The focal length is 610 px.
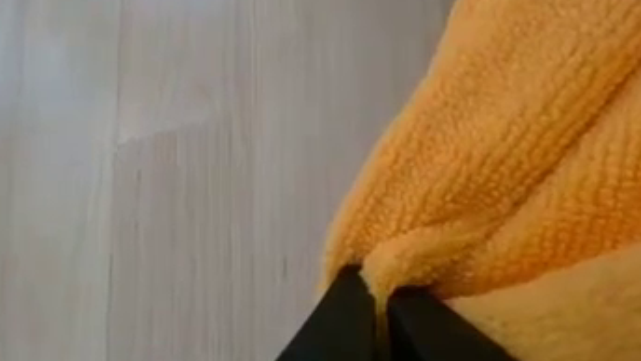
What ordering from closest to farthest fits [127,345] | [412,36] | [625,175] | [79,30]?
[625,175] < [412,36] < [127,345] < [79,30]

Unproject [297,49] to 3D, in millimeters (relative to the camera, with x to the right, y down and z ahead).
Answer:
(-5, -27, 127)

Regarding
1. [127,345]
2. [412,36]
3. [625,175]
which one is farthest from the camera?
[127,345]

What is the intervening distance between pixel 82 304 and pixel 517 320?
0.344 ft

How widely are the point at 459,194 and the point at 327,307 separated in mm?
31

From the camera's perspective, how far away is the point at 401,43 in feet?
0.374

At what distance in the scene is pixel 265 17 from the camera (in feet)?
0.437

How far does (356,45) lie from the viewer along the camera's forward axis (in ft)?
0.392

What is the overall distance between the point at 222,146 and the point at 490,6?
0.062 m

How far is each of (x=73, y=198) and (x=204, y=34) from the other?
0.180 ft

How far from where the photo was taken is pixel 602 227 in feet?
0.307

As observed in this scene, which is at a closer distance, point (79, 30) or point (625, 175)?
point (625, 175)

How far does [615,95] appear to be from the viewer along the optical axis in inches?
3.79

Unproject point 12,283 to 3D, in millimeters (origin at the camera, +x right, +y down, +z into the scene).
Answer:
(-84, 28, 164)

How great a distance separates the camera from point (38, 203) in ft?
0.537

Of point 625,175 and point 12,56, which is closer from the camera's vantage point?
point 625,175

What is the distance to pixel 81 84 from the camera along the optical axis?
0.537 feet

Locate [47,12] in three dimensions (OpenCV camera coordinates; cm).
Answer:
(-7.9, -4.9, 17.8)

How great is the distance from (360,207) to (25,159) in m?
0.112

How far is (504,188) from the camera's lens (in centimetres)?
10.0

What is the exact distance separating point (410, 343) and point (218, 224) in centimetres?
6.2

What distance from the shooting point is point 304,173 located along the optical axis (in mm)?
120

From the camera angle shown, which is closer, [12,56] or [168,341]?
[168,341]
